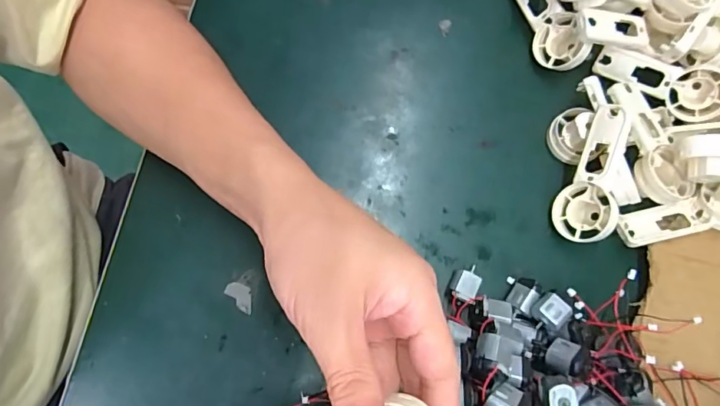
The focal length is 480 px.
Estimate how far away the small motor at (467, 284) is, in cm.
32.2
